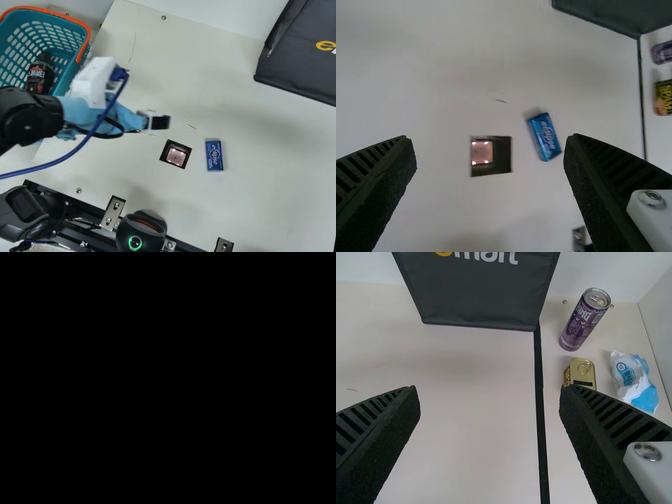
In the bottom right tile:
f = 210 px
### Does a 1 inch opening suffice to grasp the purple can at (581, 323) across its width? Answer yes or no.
No.

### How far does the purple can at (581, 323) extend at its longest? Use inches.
around 6.3 inches

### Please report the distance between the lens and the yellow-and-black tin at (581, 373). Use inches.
Somewhere near 17.6 inches.

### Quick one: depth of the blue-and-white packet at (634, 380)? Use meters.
Its depth is about 0.436 meters.

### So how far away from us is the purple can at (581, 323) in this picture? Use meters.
Roughly 0.428 meters.

